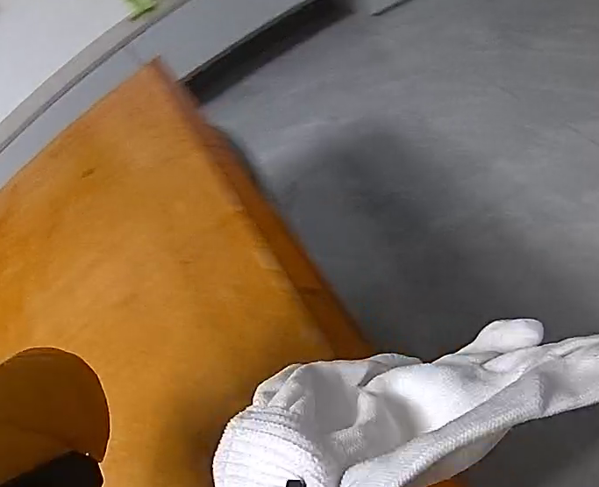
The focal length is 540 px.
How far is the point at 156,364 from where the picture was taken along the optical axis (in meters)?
0.295

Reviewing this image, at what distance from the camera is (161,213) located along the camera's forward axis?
39.6 cm

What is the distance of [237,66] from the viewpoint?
1.653 metres

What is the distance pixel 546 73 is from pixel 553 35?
0.535 ft

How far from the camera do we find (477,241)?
2.577ft

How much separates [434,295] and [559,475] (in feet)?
1.051

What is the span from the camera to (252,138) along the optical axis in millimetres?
1300

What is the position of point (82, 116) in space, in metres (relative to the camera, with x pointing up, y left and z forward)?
(0.185, 0.294, 0.688)

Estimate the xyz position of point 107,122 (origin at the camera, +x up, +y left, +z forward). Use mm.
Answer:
(152, 228, 609)

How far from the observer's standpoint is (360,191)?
38.76 inches

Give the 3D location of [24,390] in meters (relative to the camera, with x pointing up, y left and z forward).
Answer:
(-0.038, 0.080, 0.137)

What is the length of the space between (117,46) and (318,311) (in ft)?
4.068

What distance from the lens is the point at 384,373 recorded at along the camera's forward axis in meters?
0.147

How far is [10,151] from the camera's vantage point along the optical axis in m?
1.261

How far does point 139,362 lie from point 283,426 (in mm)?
208

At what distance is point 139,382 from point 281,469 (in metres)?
0.202

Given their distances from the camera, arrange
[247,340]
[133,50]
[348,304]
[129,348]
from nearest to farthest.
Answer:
[247,340] → [129,348] → [348,304] → [133,50]

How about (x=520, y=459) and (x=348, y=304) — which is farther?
(x=348, y=304)

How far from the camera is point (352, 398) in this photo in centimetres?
13.9

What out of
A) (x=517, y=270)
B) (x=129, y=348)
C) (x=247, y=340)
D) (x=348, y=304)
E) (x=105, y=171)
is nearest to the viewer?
(x=247, y=340)

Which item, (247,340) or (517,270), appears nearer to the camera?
(247,340)

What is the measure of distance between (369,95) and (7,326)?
0.958 m

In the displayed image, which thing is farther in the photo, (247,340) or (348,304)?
(348,304)
